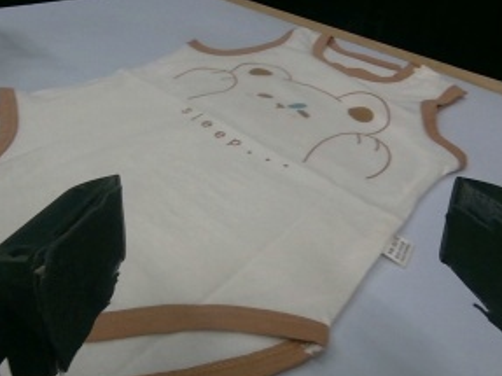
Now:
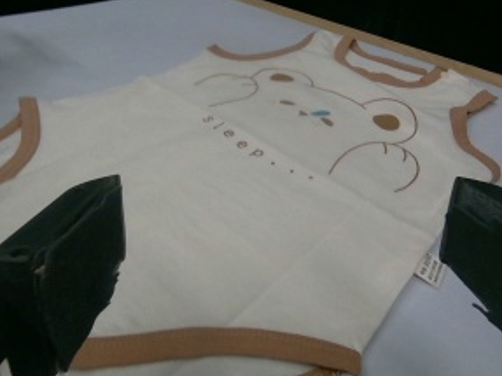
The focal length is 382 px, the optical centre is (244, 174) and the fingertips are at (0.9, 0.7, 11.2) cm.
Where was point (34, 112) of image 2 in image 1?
[11, 103]
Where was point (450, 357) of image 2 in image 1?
[414, 329]
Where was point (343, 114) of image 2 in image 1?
[319, 107]
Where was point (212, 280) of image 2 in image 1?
[187, 261]
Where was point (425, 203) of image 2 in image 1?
[395, 189]
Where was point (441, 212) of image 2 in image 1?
[410, 198]
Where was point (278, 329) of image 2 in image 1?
[251, 305]
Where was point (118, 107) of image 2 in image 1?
[96, 98]
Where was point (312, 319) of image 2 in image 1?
[283, 295]
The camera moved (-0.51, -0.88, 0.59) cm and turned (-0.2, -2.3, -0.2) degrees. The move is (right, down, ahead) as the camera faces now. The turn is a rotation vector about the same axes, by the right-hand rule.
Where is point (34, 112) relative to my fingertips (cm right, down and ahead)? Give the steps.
Match in image 1: (11, 103)
Lens distortion: small
Corrected for the turn = (11, 103) rotated by (0.2, 2.3, 0.2) degrees = (32, 103)
Parallax in y = 103 − 112 = -9 px, too small to triangulate
Depth ≈ 28.7 cm
Right of the camera = (x − centre x) × depth ÷ focal length = (34 − 244) × 28.7 ÷ 382 = -15.8 cm
Down from the camera = (y − centre y) × depth ÷ focal length = (112 − 174) × 28.7 ÷ 382 = -4.7 cm
From the fingertips = (right, down, depth) − fingertips = (-15.8, -4.7, 28.7) − (0.9, 0.7, 11.2) = (-16.7, -5.4, 17.5) cm
Between the fingers? no
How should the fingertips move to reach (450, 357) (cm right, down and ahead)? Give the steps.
Match in image 1: (414, 329)
Lens distortion: small
Corrected for the turn = (414, 329) rotated by (0.2, 2.3, 0.2) degrees = (432, 331)
Parallax in y = 331 − 357 = -26 px
Pixels from centre = 331 − 174 = 157 px
Depth = (focal length × move down − pixels from centre × move ahead) ÷ parallax = (382 × (-0.88) − 157 × 0.59) ÷ (-26) = (-336.16 − 92.63) ÷ (-26) = -428.79 ÷ (-26) = 16.5 cm
Right of the camera = (x − centre x) × depth ÷ focal length = (450 − 244) × 16.5 ÷ 382 = 8.9 cm
Down from the camera = (y − centre y) × depth ÷ focal length = (357 − 174) × 16.5 ÷ 382 = 7.9 cm
From the fingertips = (right, down, depth) − fingertips = (8.9, 7.9, 16.5) − (0.9, 0.7, 11.2) = (8.0, 7.2, 5.3) cm
Between the fingers? no
